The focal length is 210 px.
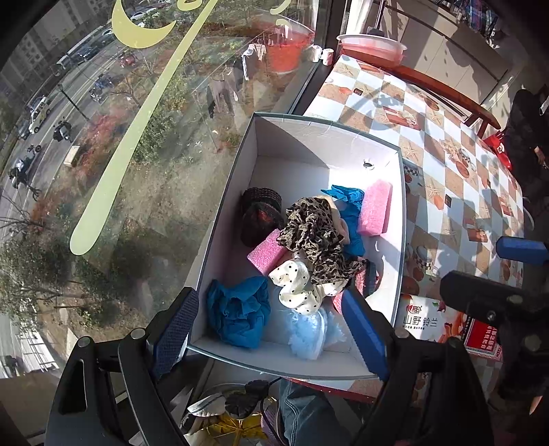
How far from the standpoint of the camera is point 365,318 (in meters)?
0.082

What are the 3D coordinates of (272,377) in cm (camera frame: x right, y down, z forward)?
(1.2, 58.7, 72.1)

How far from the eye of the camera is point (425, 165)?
33.1 cm

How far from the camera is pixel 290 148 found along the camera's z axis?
30.3cm

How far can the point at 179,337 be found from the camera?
83 millimetres

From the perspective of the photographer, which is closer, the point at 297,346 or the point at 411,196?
the point at 297,346

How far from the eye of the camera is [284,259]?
23.2 centimetres

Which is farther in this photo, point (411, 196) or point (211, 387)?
point (211, 387)

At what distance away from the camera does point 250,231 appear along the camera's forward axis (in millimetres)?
245

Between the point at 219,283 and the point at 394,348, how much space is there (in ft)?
0.627

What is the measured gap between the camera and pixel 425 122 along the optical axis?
357mm

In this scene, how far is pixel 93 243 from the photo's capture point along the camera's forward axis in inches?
6.49

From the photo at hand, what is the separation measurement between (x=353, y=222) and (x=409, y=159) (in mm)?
217

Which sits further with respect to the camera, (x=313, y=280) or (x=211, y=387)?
(x=211, y=387)

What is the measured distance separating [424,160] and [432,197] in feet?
0.285

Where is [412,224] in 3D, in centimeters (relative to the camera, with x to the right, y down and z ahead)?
(24.8, -1.8, 30.3)

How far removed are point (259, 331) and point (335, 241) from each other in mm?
132
